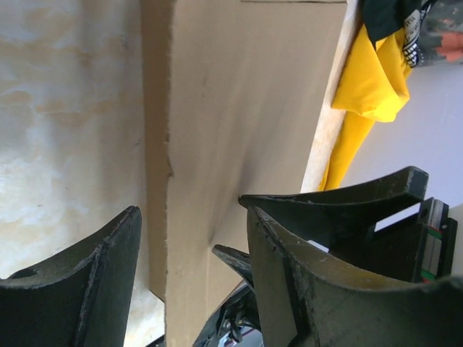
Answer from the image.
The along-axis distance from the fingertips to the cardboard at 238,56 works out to 85mm.
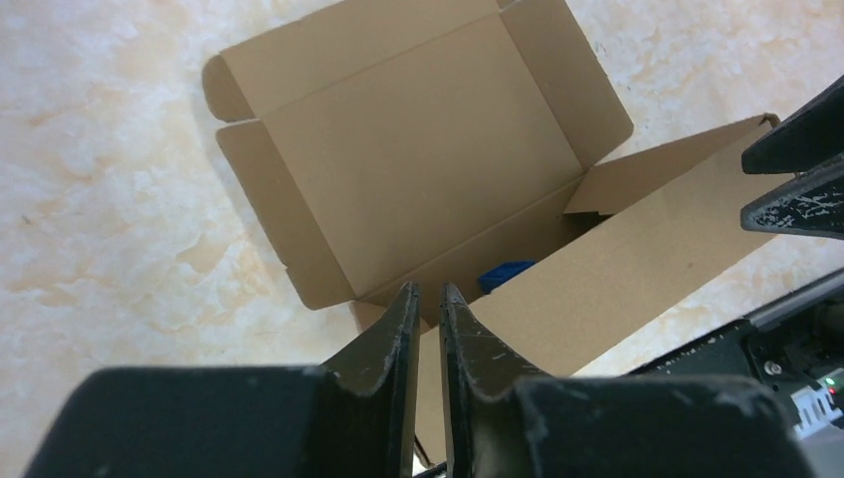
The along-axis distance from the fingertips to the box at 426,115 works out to 264mm.
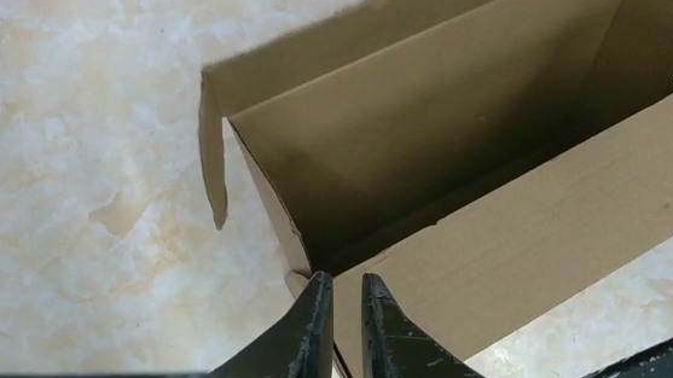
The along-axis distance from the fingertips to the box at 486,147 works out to 205mm.
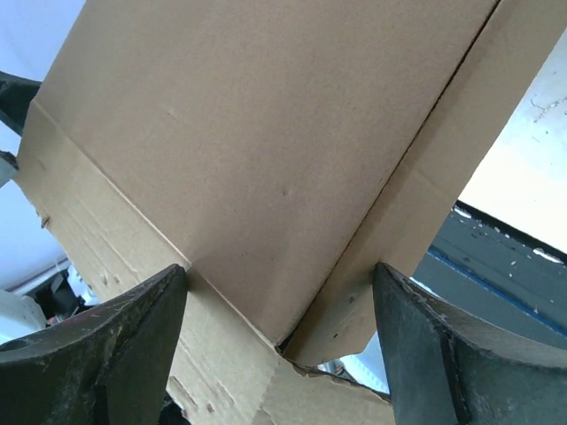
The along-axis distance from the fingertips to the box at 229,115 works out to 47mm.
